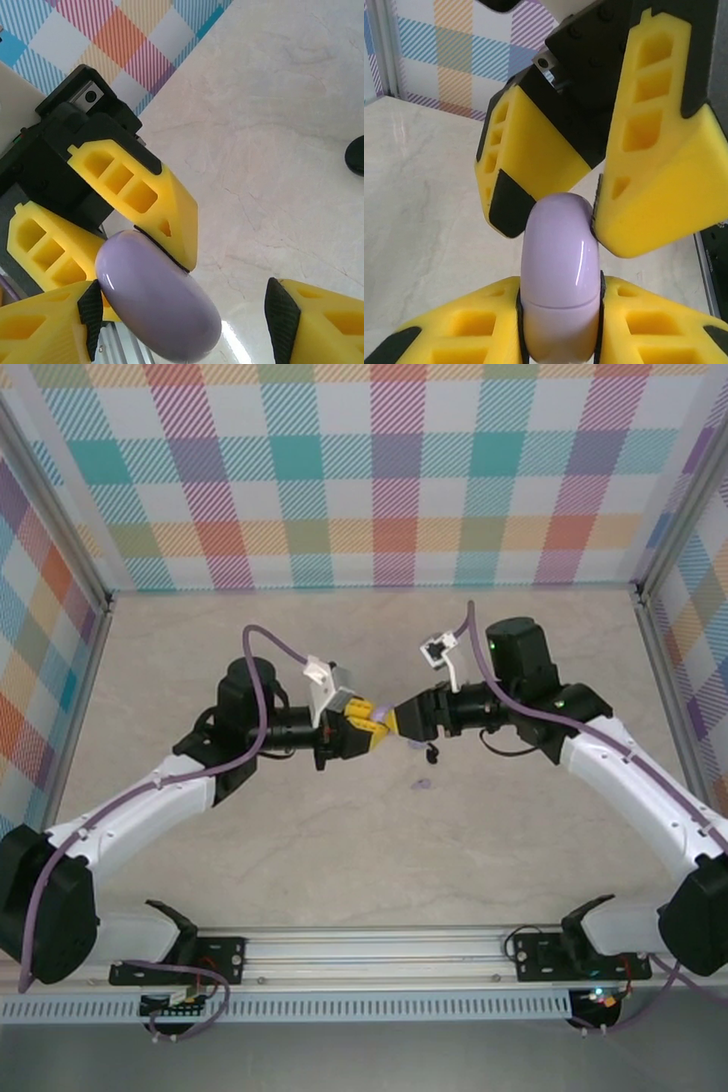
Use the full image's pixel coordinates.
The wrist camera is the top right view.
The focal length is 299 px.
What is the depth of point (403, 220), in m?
0.42
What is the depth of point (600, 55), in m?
0.13
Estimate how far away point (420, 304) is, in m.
0.33
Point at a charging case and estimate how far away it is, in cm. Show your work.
Pixel: (560, 265)
Edge pixels: (521, 278), (601, 278)
Size in pixels = 601 - 521 = 80 px
Actual size: about 1.9 cm
Depth = focal length * actual size / size in pixels = 299 * 1.9 / 80 = 7.1 cm
